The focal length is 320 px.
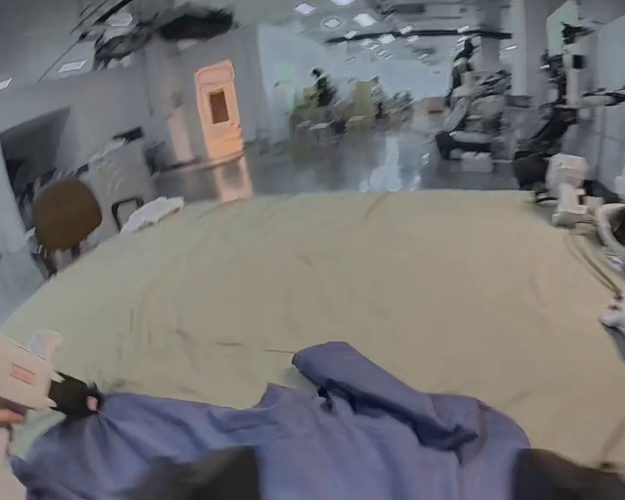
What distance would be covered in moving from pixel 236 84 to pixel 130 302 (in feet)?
24.19

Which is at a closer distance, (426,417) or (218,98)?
(426,417)

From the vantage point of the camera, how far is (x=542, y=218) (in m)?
0.70

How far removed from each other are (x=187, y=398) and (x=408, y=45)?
7.50m

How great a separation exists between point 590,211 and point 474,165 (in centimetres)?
286.3

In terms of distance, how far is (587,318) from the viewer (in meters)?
0.35

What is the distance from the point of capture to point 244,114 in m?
6.98

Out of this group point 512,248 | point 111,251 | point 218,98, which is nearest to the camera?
point 512,248

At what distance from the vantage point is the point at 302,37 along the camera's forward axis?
6.54 metres

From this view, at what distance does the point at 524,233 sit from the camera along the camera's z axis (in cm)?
63.1

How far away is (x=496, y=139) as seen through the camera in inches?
138.10

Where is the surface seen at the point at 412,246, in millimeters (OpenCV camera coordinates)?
(203, -11, 643)

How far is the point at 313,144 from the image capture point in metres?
6.01

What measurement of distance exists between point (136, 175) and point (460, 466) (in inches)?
121.90

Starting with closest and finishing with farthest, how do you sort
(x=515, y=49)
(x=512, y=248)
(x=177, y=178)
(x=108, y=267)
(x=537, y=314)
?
(x=537, y=314) < (x=512, y=248) < (x=108, y=267) < (x=515, y=49) < (x=177, y=178)

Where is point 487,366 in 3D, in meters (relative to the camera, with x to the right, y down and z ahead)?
(0.206, 0.136, 0.326)

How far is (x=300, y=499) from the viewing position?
0.726 feet

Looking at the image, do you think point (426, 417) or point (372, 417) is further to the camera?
point (372, 417)

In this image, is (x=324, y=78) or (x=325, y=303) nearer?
(x=325, y=303)

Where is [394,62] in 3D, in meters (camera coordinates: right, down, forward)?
(1.516, -4.089, 6.179)

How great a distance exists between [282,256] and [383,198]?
42.4 cm

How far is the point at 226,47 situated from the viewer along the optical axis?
647.5 cm

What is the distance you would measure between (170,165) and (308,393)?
8.01 metres
